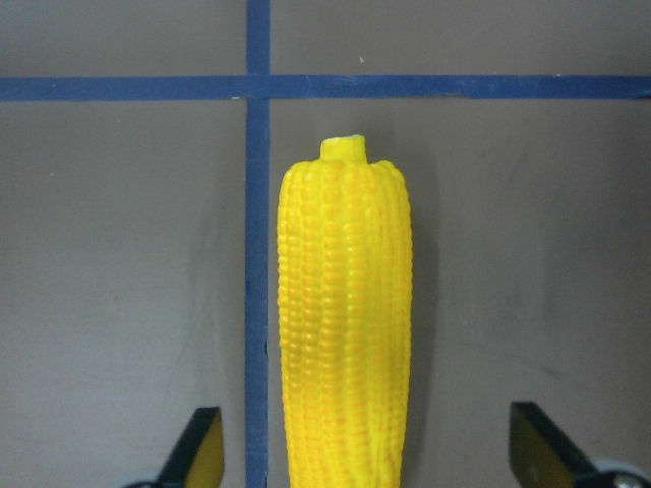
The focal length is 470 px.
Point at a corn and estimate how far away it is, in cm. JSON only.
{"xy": [344, 226], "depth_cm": 16.2}
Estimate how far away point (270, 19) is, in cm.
20.2
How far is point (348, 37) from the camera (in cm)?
20.2
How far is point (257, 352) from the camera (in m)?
0.208
